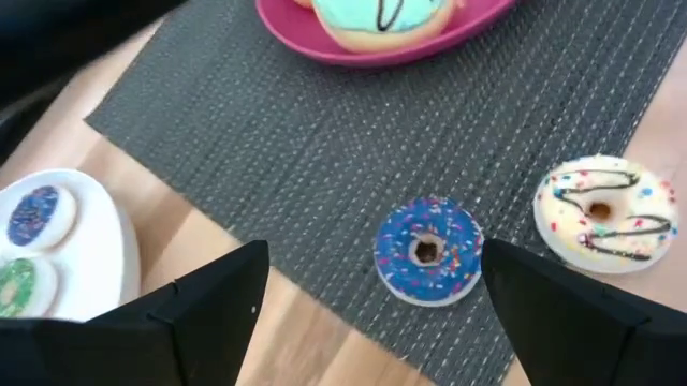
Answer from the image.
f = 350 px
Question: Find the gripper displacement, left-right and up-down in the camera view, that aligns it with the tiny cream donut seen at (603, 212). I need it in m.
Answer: right: 0.095; up: 0.001

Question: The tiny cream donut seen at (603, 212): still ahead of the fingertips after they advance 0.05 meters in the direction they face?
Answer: No.

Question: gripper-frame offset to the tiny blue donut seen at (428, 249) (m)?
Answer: right: 0.028; down: 0.022; forward: 0.046

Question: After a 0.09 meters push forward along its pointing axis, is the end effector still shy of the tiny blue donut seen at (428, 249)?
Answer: No.

